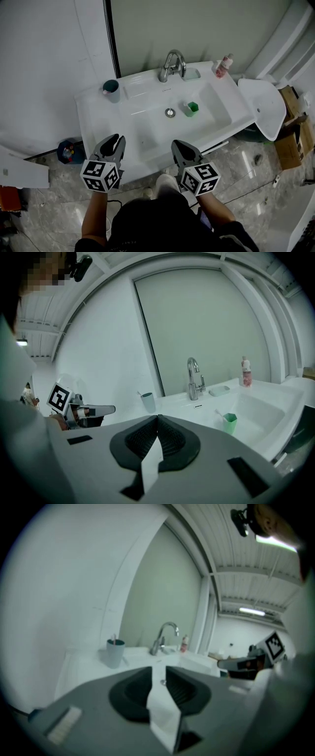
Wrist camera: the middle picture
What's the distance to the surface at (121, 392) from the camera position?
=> About 60.5 cm.
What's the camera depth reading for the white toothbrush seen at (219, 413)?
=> About 33.5 cm.
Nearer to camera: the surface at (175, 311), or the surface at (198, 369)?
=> The surface at (198, 369).
